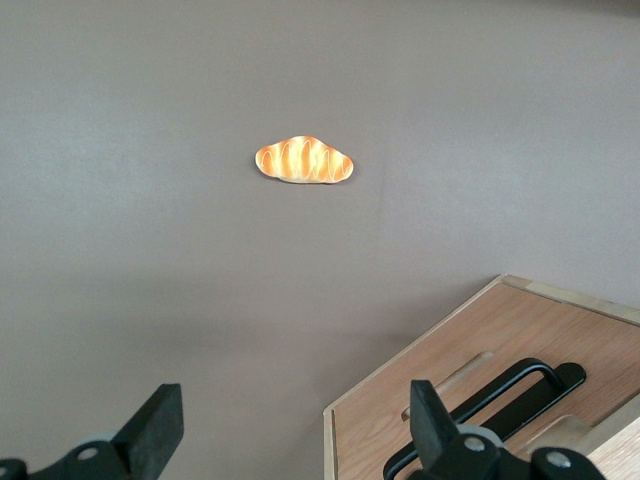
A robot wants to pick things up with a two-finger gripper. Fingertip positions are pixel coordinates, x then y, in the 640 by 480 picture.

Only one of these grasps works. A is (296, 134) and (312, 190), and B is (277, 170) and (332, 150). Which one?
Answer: A

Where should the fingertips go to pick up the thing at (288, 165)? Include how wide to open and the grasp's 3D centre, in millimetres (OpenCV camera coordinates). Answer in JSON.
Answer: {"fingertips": [[304, 131], [304, 190]], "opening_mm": 83, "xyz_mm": [-26, -120, 548]}

